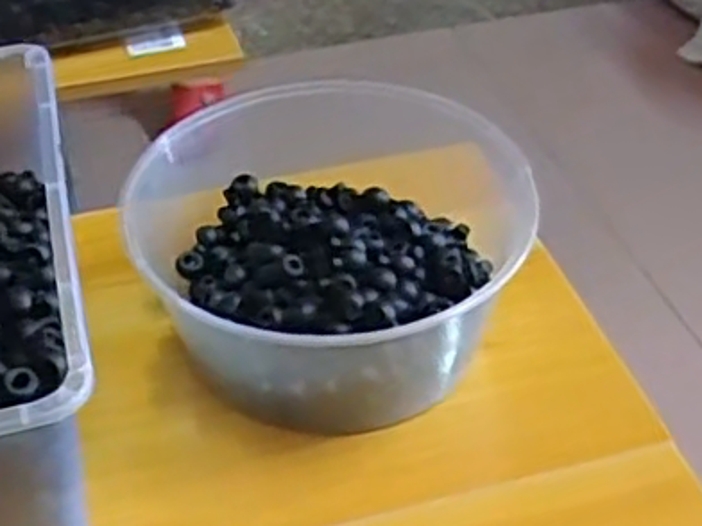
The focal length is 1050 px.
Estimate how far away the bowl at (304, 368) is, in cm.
61.7
